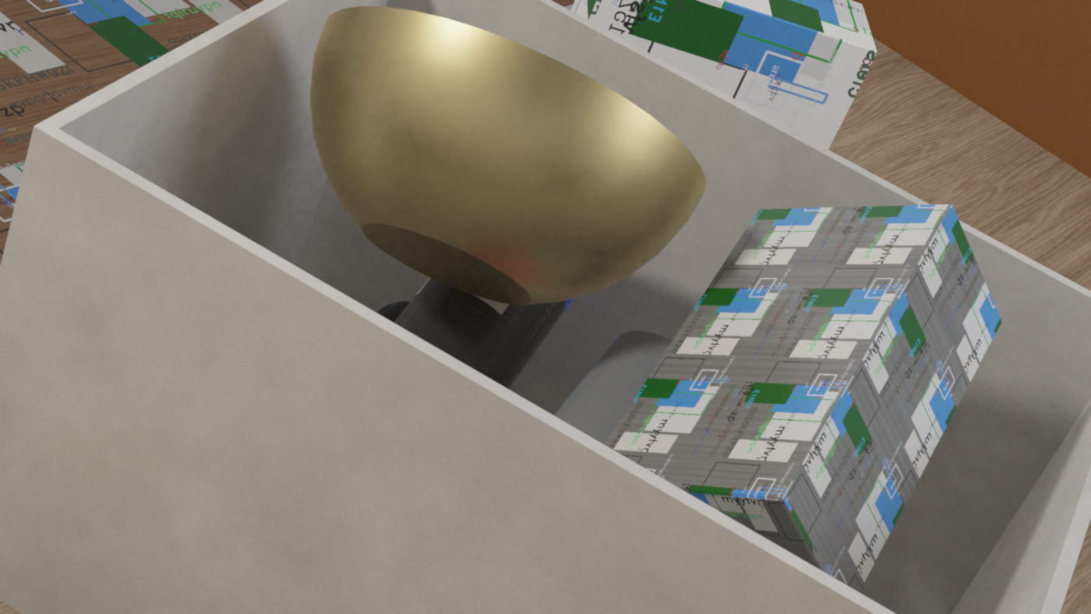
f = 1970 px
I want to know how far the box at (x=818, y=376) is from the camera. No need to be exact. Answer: 75 cm
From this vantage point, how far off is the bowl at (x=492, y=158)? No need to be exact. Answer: 77 cm
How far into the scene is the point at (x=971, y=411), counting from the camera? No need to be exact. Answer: 94 cm
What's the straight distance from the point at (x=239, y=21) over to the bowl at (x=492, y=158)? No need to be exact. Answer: 13 cm
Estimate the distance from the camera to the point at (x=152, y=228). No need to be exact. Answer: 71 cm
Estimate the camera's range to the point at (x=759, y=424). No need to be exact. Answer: 75 cm
